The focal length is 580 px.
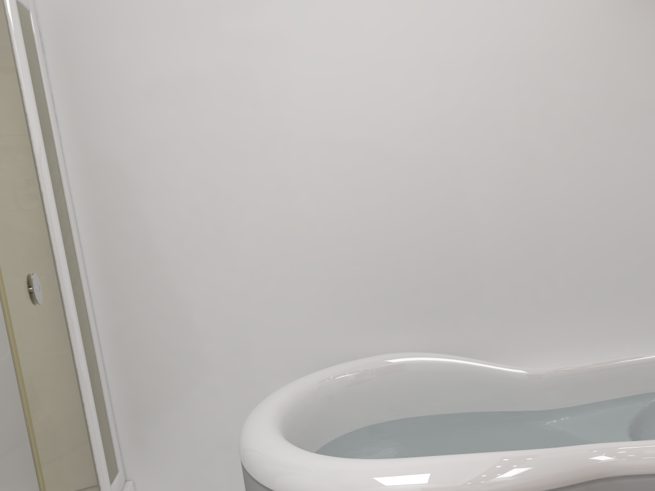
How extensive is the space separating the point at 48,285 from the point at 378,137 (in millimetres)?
1304

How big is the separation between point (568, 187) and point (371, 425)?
3.77ft

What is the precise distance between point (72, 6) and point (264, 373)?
1.62 meters

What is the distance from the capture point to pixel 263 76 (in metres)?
2.21

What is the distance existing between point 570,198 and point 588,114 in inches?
12.4

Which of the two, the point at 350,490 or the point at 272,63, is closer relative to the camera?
the point at 350,490

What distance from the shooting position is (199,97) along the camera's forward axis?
2229 millimetres

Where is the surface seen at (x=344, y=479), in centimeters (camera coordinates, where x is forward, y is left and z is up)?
(130, -4, -53)

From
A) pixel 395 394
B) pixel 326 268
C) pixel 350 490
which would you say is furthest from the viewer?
pixel 326 268

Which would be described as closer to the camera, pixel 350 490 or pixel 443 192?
pixel 350 490

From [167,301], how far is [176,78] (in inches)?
34.6

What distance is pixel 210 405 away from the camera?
2.34 metres

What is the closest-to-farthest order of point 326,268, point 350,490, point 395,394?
point 350,490, point 395,394, point 326,268

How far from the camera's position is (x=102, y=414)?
88.9 inches

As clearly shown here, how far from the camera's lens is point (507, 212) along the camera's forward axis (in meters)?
2.19

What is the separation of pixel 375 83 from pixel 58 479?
179cm

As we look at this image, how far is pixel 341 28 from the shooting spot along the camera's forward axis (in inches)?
85.4

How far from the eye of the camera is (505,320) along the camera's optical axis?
7.32ft

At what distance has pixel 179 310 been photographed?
2.31 meters

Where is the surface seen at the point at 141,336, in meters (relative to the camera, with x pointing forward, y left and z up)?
(2.33, 0.76, -0.37)

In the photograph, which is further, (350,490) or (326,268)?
(326,268)

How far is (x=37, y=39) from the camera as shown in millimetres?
2202

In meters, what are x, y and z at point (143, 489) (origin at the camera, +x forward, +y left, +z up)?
(2.39, 0.77, -1.02)
